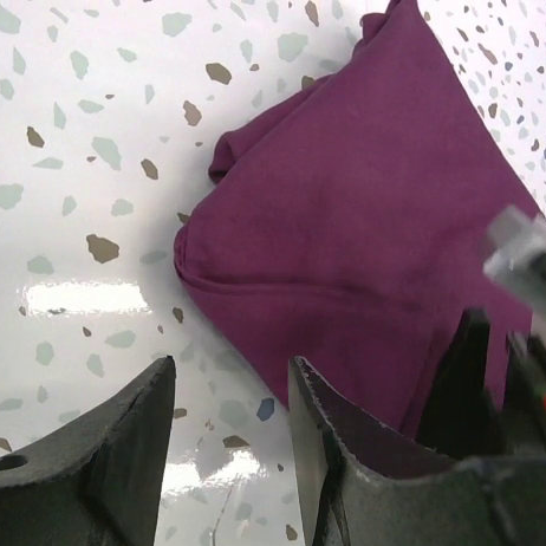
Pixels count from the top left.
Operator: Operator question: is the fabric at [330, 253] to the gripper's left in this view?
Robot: Nope
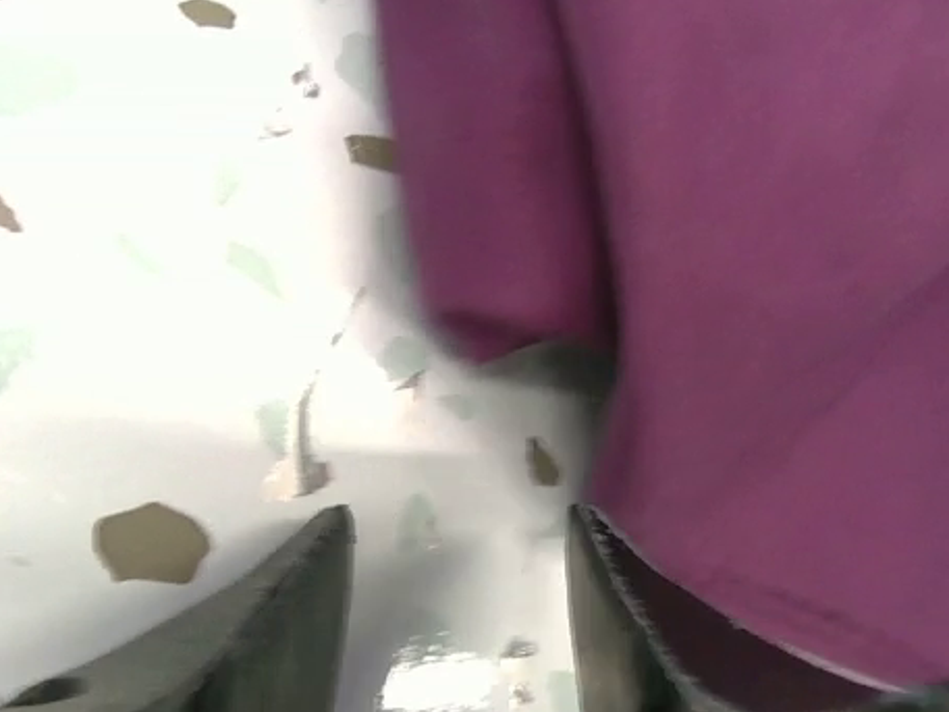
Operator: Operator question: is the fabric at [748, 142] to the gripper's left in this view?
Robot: Nope
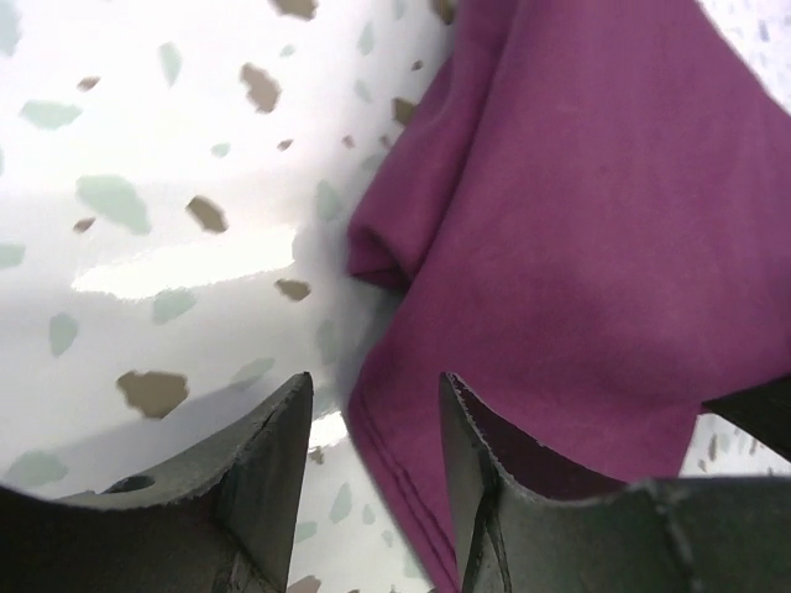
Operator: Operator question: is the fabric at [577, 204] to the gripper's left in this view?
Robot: Nope
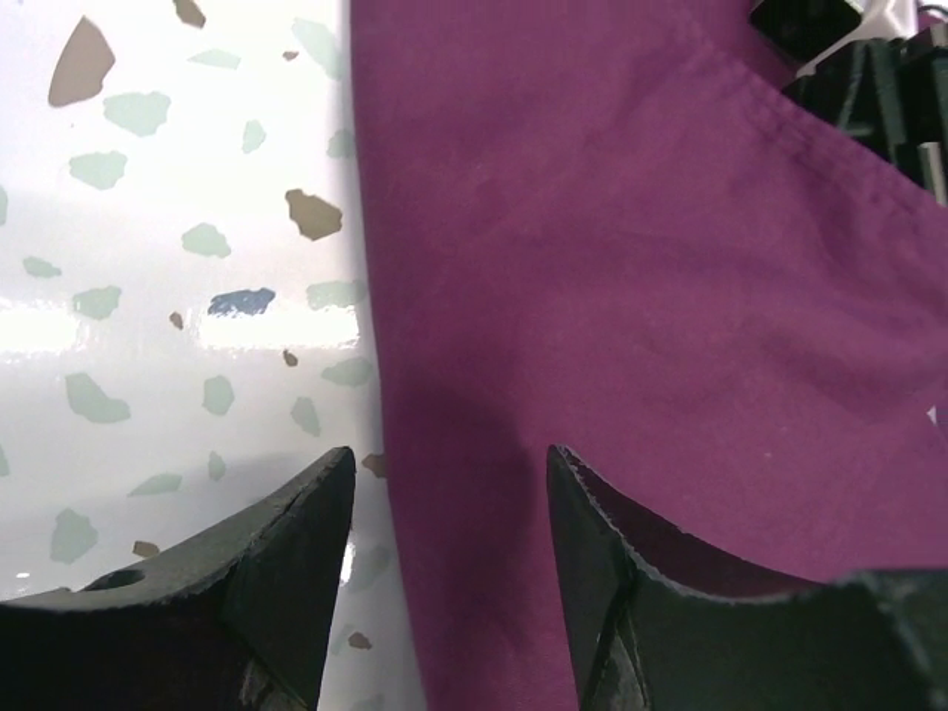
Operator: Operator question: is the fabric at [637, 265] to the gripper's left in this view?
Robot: Nope
